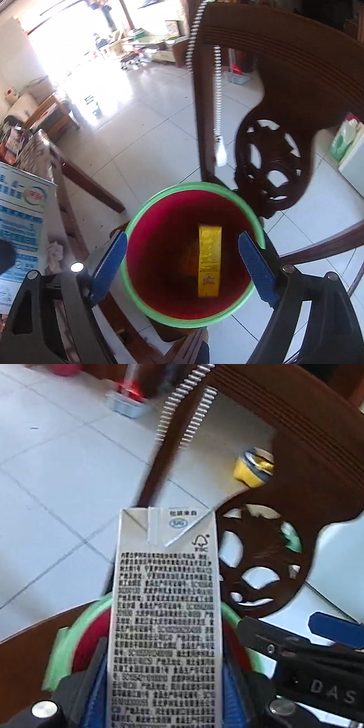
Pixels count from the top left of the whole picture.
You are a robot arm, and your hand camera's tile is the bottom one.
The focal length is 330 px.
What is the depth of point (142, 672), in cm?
9.9
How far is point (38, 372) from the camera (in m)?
1.905
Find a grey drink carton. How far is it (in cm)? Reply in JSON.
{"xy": [166, 656], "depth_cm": 10.1}
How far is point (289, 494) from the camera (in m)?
0.376
